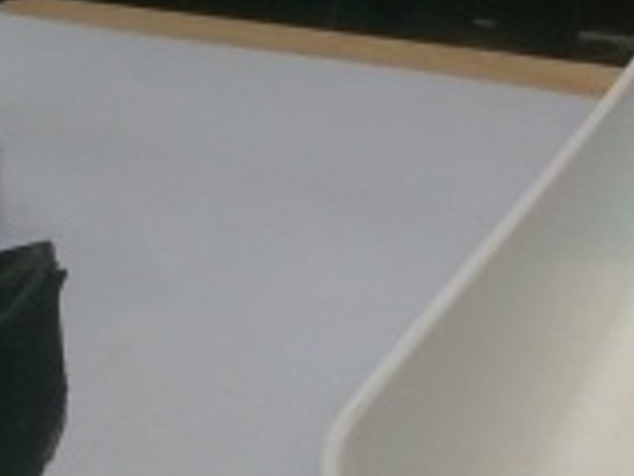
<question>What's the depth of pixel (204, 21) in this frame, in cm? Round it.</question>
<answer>Its depth is about 66 centimeters.</answer>
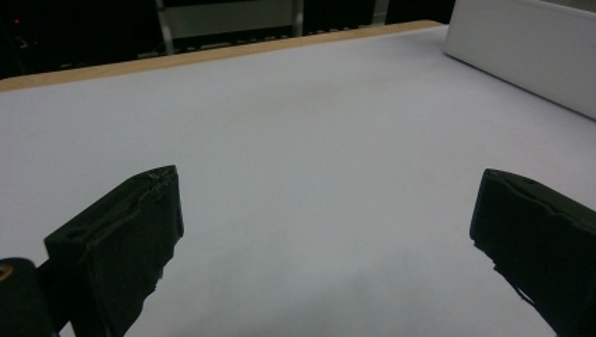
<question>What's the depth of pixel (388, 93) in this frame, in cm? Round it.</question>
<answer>Its depth is about 36 centimeters.</answer>
